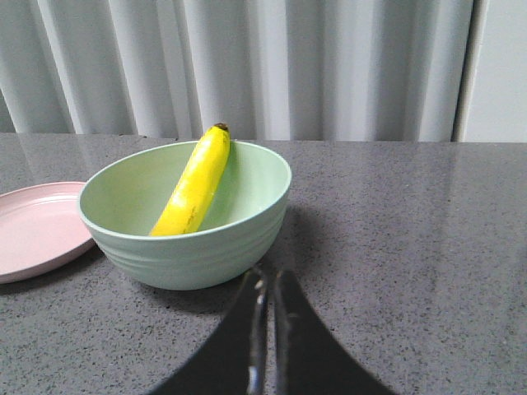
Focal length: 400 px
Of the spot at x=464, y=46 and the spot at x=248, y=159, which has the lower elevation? spot at x=248, y=159
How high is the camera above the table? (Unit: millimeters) 258
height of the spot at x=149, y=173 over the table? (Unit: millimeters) 72
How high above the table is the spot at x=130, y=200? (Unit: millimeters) 55
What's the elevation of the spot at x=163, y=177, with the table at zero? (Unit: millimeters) 63
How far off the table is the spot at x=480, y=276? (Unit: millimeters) 0
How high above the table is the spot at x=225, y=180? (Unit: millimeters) 54
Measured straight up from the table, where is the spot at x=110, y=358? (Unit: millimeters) 0
